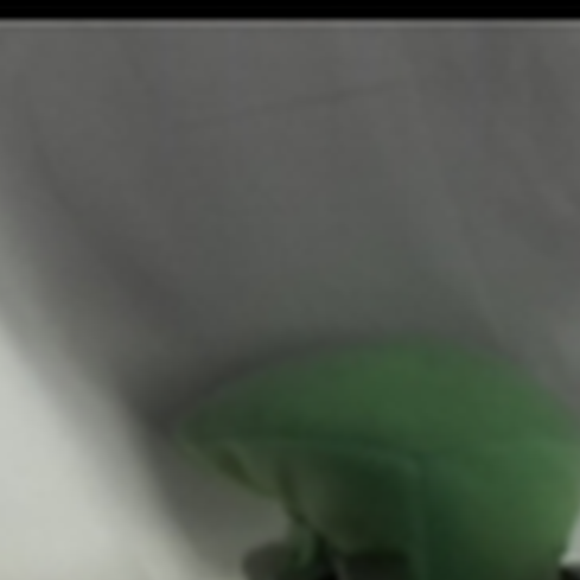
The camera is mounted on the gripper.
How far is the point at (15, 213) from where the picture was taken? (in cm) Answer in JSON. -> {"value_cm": 14.7}
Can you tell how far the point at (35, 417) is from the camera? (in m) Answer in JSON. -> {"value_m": 0.154}
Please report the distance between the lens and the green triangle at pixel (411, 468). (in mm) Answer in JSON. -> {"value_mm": 121}
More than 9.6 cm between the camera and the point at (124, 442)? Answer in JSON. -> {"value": true}
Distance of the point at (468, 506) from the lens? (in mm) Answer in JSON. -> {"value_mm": 119}
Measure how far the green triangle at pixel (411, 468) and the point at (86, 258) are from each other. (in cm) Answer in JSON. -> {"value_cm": 7.3}
